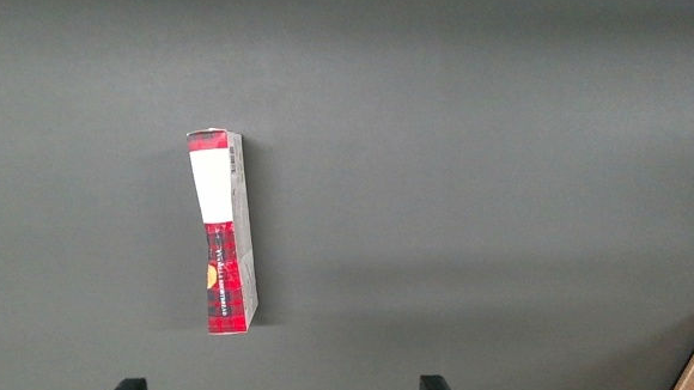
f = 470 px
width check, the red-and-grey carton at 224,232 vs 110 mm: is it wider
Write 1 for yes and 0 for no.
0
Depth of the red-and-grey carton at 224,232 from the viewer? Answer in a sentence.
The distance between the lens and the red-and-grey carton at 224,232 is 459 mm.
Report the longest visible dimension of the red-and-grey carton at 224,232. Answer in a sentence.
The longest measurement of the red-and-grey carton at 224,232 is around 216 mm.
